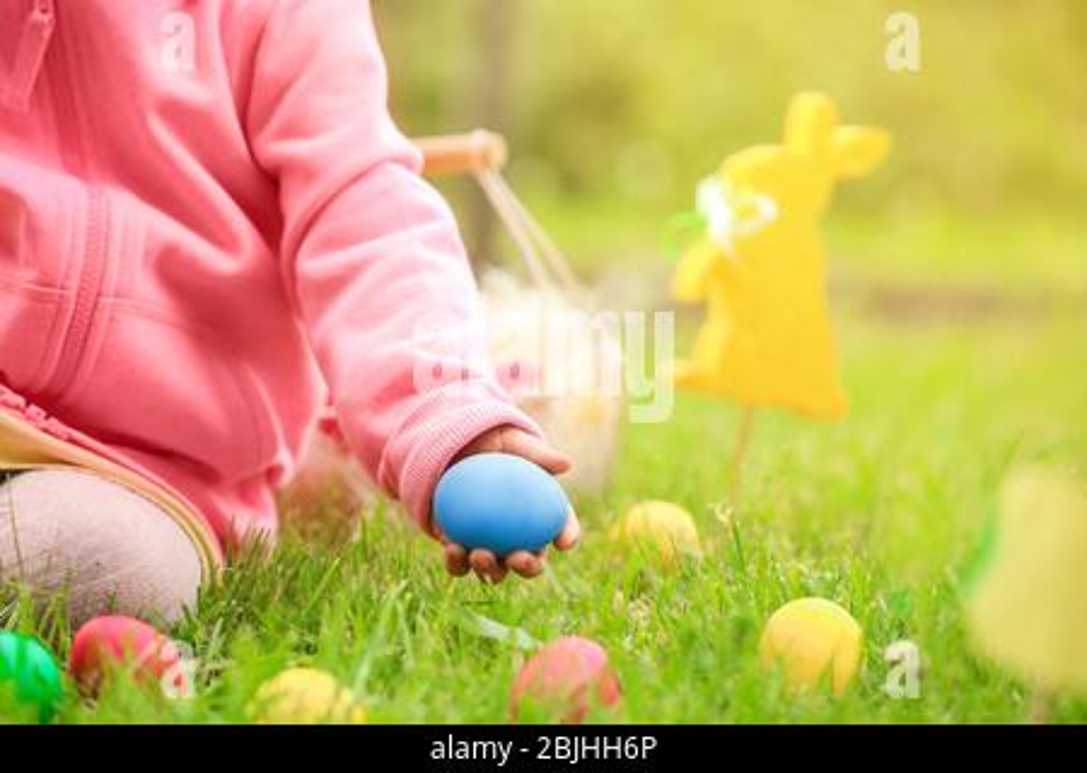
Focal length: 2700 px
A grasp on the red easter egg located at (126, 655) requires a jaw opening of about 0.04 metres.
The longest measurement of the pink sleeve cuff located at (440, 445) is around 0.07 metres.
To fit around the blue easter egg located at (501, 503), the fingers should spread 0.05 metres.
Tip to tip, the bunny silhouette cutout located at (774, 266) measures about 0.20 metres.
